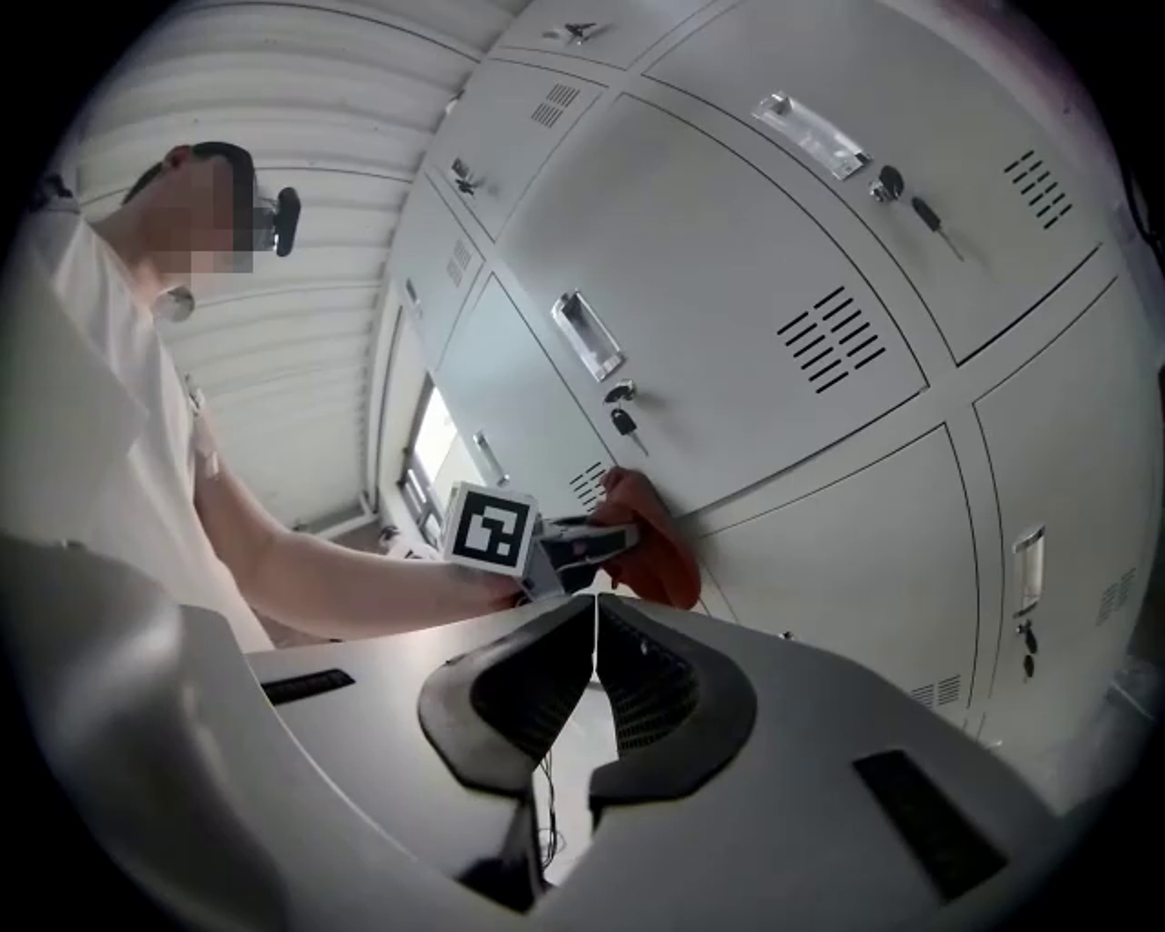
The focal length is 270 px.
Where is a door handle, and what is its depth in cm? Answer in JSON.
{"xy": [479, 437], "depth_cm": 46.7}
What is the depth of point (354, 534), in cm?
306.2
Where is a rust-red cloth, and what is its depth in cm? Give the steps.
Location: (661, 570)
Edges: (603, 568), (674, 524)
Size in the image = √((674 − 603)² + (568 − 524)²) = 84 px
Physical size ≈ 8.6 cm
Depth = focal length × physical size ÷ size in the image = 270 × 8.6 ÷ 84 = 27.6 cm
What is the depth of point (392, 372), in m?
1.816
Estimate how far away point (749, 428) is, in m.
0.216
